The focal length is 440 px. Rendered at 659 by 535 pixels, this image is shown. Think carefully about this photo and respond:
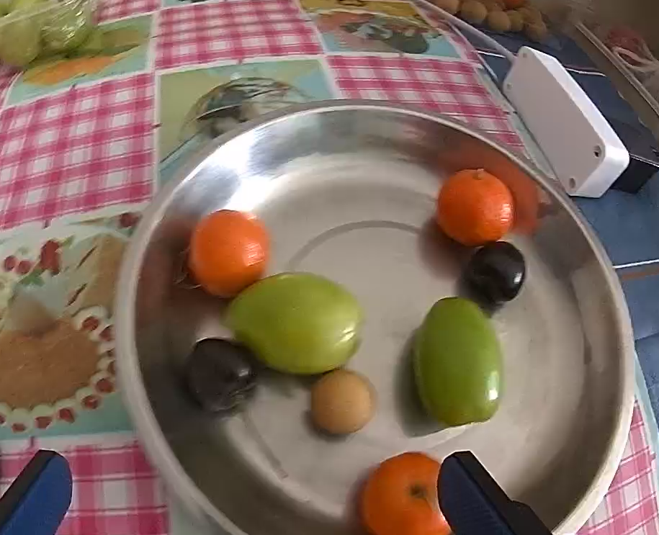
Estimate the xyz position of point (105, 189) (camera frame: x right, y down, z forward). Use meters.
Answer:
(-0.125, -0.048, 0.227)

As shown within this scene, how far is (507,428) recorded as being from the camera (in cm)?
18.5

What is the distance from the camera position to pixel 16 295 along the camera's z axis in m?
0.19

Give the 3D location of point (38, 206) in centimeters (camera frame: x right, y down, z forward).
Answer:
(-16.6, -4.2, 21.6)

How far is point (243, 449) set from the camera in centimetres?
16.3

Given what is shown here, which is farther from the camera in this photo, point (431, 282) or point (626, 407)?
point (431, 282)

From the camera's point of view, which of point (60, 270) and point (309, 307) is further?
point (60, 270)

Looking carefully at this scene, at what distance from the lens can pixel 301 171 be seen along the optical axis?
0.23m

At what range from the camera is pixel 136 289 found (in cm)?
16.3

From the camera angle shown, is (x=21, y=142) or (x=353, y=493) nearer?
(x=353, y=493)

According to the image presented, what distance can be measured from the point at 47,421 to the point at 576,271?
27.2 cm

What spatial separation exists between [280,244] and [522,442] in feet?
0.50

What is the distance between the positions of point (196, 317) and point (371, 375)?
0.08m

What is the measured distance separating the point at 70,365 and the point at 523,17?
1.689 ft

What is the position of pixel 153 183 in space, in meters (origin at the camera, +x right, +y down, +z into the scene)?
(-0.097, -0.050, 0.232)

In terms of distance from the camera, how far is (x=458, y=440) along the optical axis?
18.0 cm

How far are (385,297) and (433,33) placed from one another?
0.904ft

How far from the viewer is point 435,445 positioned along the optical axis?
0.18m

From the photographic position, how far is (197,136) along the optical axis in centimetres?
25.4

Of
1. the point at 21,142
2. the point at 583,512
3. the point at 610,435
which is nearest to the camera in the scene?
the point at 583,512

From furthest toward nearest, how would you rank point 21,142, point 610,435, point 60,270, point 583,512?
point 21,142 > point 60,270 > point 610,435 > point 583,512

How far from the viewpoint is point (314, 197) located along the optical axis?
9.21 inches

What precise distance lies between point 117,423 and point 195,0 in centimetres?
38.6
